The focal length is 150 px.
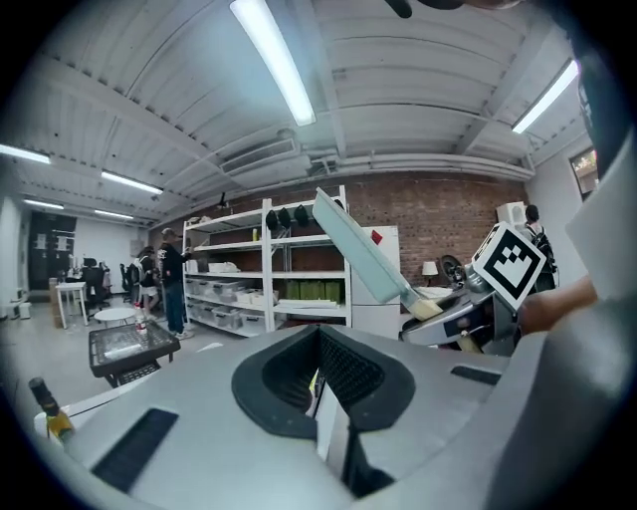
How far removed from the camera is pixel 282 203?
2541mm

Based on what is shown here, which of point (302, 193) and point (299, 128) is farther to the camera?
point (302, 193)

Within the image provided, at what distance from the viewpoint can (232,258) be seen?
2618mm

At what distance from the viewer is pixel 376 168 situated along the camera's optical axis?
1.913m

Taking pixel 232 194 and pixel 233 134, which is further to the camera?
pixel 232 194

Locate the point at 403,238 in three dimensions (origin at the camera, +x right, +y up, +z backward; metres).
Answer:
(1.269, 0.208, -2.012)

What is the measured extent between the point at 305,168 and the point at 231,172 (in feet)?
3.828

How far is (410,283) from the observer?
6.391 ft

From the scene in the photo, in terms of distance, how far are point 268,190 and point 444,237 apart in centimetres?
305.4

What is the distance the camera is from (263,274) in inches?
70.22

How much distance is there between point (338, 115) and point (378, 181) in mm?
1191

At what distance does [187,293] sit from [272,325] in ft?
6.362

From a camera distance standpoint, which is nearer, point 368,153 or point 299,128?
point 299,128

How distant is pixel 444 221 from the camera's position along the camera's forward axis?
1.826 m

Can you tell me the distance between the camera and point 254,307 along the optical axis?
5.944 feet

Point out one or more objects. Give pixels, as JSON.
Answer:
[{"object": "pan", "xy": [357, 258]}]

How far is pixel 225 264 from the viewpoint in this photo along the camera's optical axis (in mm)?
2055

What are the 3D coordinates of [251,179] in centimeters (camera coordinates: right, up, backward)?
(-110.1, 123.2, -227.1)
